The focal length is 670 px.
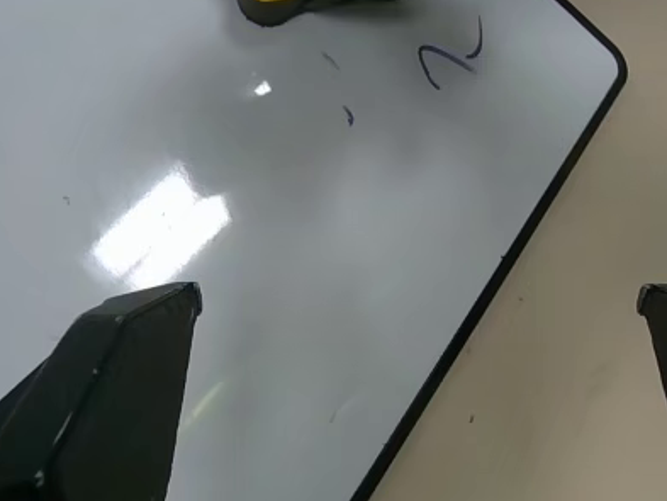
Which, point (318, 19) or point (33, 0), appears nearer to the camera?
point (33, 0)

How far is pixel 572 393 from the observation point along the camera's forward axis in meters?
0.209

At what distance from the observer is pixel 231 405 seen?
184 mm

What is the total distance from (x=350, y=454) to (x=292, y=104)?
11.0 cm

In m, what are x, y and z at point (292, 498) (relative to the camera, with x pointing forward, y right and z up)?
(0.182, -0.011, -0.067)

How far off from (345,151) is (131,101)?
0.067m

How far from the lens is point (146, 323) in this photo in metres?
0.082

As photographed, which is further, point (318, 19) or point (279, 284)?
point (318, 19)

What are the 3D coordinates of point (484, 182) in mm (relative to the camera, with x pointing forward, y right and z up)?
(235, 53, 24)

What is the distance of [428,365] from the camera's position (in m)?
0.207

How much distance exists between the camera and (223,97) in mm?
210

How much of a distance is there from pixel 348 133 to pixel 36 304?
0.354ft

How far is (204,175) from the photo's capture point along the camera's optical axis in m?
0.200

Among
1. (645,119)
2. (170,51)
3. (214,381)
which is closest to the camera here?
(214,381)

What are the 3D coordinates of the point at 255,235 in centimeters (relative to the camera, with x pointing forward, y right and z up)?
(20.0, -2.3, 0.4)

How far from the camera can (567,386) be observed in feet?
0.690

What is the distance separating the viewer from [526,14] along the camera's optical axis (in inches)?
10.48

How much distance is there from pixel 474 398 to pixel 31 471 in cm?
16.4

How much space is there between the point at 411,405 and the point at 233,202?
81 millimetres

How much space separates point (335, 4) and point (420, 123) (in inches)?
1.97

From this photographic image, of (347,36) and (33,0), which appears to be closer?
(33,0)

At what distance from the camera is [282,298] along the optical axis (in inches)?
7.77

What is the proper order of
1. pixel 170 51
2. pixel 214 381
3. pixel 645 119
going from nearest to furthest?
pixel 214 381 → pixel 170 51 → pixel 645 119
